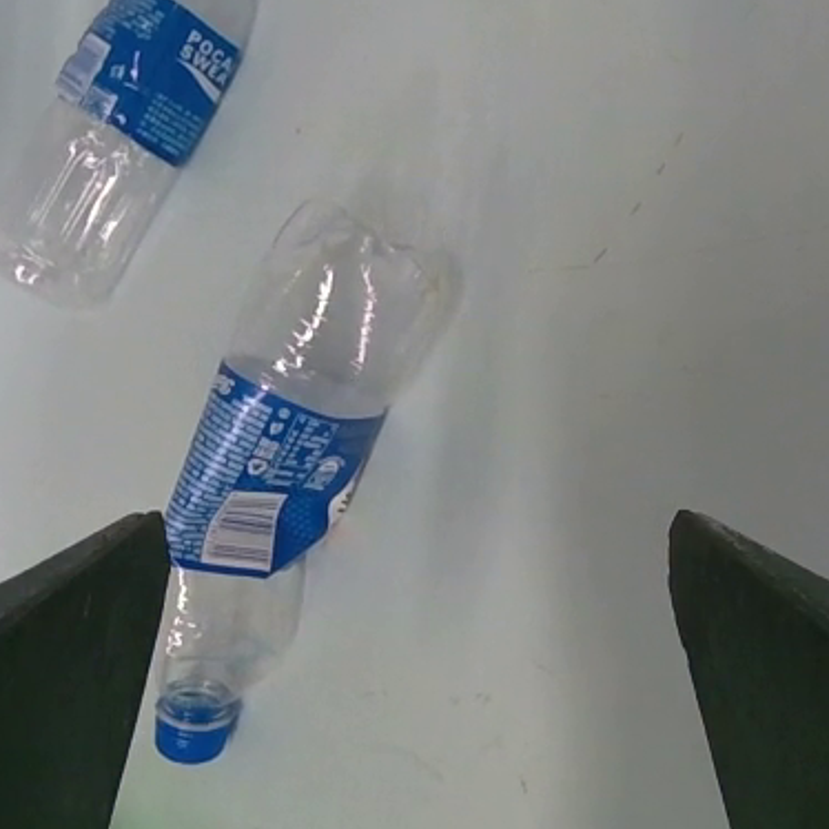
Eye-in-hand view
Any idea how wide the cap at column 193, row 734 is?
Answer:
31 millimeters
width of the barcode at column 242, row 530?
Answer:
23 millimeters
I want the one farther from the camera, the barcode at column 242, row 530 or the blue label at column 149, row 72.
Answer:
the blue label
